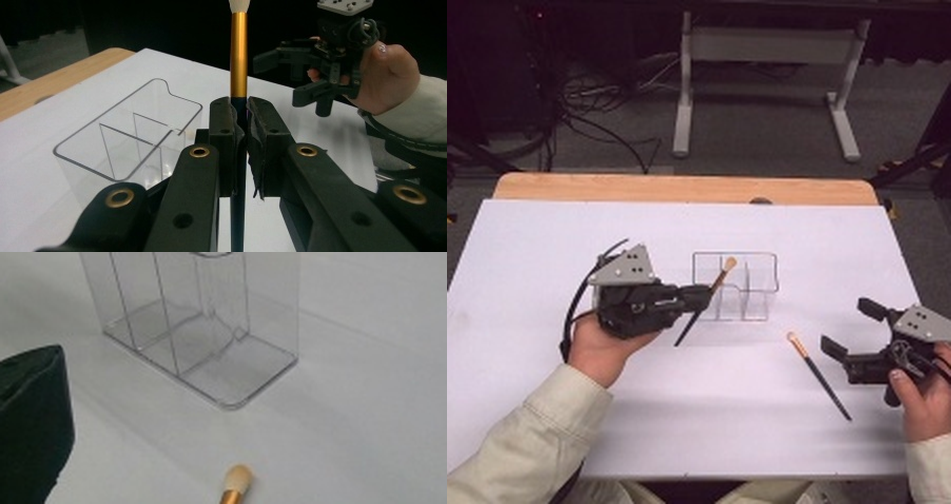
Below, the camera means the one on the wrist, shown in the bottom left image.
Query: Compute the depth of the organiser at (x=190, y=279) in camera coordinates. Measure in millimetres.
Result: 192 mm
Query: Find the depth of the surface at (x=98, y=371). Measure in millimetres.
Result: 270 mm
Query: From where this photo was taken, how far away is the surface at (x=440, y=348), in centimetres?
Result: 26 cm
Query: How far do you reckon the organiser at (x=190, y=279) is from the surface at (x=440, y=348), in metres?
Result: 0.16 m
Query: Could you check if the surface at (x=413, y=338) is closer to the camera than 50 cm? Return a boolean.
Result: True
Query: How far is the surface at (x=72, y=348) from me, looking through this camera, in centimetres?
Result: 29 cm
